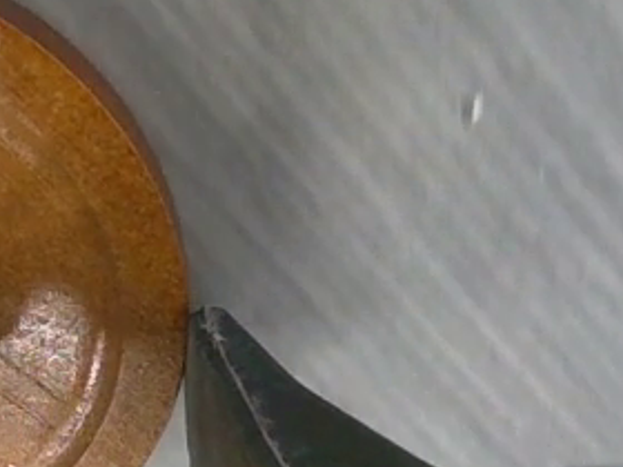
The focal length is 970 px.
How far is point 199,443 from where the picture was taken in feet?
0.409

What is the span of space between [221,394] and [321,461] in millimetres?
24

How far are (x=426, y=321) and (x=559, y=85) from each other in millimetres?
41

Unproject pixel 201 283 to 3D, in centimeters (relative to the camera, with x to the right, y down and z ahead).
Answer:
(-1.7, 0.8, 15.1)

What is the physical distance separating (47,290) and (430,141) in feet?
0.197

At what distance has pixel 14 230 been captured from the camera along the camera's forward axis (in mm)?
136

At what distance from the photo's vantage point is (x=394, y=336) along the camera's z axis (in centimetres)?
15.9

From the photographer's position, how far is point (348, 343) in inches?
6.26

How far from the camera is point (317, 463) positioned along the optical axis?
8.8cm

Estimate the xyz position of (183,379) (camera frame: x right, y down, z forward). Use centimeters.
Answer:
(-2.1, 2.3, 15.3)

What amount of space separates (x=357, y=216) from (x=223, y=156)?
0.022 m

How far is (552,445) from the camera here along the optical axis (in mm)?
173

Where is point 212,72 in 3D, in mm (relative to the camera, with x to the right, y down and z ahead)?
(-14, -23, 136)

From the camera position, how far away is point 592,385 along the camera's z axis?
0.552 feet

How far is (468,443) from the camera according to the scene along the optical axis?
0.171m

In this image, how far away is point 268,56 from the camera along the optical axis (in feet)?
0.447

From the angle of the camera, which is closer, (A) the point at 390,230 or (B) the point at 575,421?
(A) the point at 390,230

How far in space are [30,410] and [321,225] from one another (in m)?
0.054

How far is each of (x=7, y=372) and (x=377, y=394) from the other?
0.060 m
